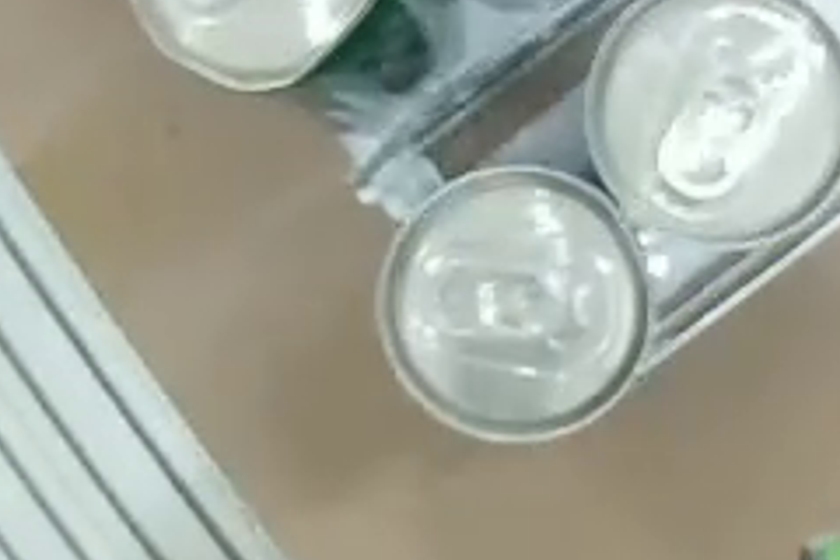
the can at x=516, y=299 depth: 0.24 metres.
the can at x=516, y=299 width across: 0.05 metres.
